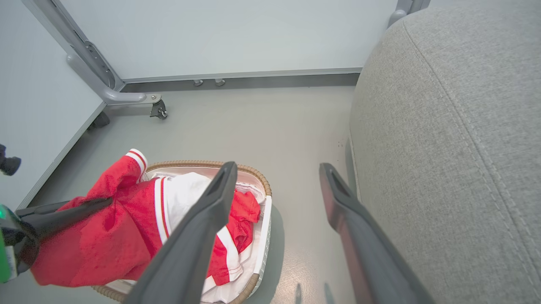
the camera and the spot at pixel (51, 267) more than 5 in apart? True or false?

True

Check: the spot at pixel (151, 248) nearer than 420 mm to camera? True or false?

True

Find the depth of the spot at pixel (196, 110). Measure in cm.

73.8

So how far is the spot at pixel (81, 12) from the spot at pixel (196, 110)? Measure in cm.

44.3

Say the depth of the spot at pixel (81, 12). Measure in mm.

595

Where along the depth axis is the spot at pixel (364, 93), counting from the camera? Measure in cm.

33.4

